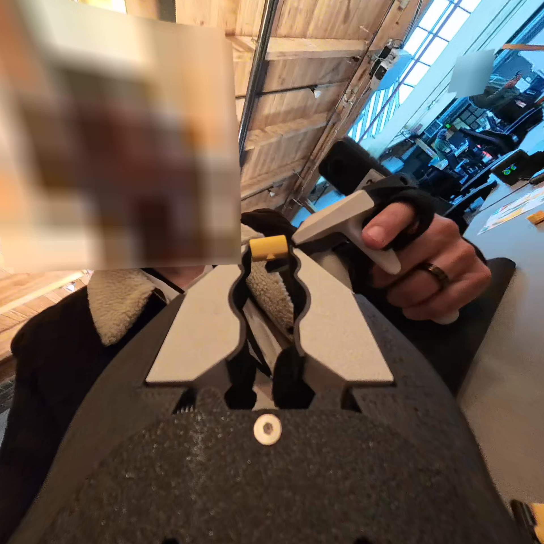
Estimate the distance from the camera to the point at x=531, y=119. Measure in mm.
Looks like 2176 mm.
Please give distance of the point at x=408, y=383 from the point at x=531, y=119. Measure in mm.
Somewhere around 3550 mm.
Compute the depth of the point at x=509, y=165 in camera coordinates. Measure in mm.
Approximately 664 mm.
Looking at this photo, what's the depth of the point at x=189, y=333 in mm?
It's roughly 77 mm from the lens.
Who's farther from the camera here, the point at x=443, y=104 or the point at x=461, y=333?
The point at x=443, y=104 is farther.
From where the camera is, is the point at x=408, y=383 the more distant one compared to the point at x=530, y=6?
no
